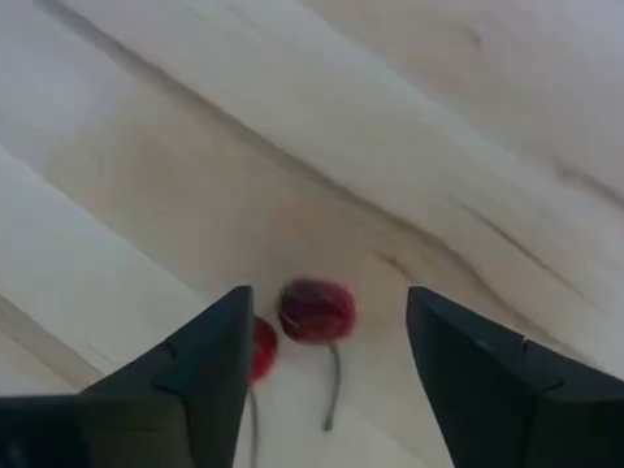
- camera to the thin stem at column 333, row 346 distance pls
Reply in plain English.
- About 5.1 in.
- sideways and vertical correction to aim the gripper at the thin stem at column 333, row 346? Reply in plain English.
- Approximately 0.0 in left and 0.9 in down.
